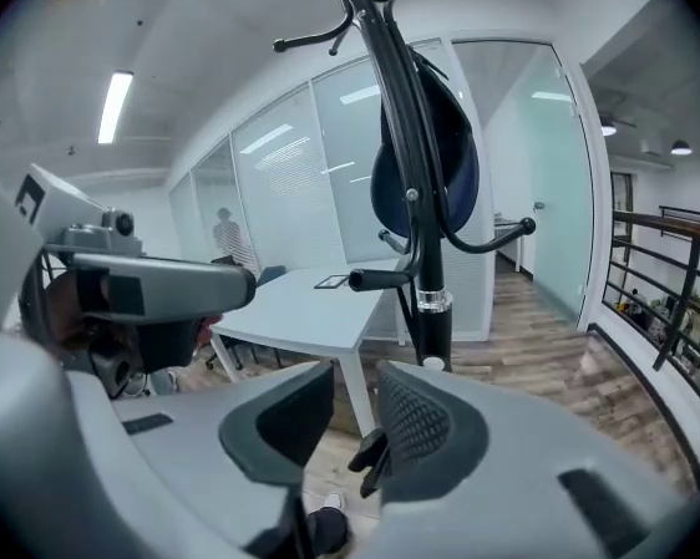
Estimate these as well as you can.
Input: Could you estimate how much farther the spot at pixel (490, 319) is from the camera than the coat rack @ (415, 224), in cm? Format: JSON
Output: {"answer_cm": 112}
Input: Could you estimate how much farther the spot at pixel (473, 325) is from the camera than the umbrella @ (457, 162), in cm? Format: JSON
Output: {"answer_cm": 120}
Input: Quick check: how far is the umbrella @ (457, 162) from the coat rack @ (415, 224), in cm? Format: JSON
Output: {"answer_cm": 10}
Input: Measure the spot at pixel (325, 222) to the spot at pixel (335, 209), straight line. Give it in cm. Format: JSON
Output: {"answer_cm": 14}
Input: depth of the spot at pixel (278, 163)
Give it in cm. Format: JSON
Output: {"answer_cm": 145}
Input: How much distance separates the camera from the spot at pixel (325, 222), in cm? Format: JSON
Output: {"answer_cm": 150}
